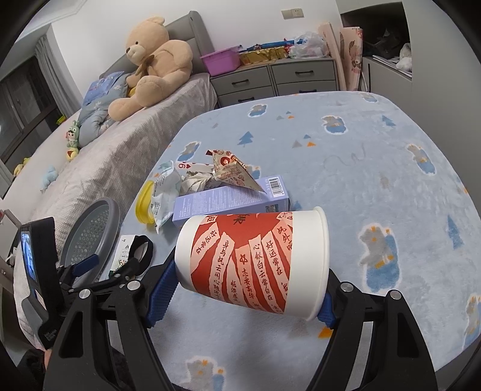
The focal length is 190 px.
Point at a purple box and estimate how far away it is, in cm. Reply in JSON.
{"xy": [224, 200], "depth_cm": 23.2}
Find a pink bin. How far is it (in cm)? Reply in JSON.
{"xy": [222, 61], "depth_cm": 105.2}
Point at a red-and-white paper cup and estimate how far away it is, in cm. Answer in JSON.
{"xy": [268, 262], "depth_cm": 8.0}
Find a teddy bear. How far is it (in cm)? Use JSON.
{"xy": [162, 60], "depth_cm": 97.6}
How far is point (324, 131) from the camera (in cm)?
33.1
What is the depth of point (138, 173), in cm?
67.6
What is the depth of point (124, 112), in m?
0.949
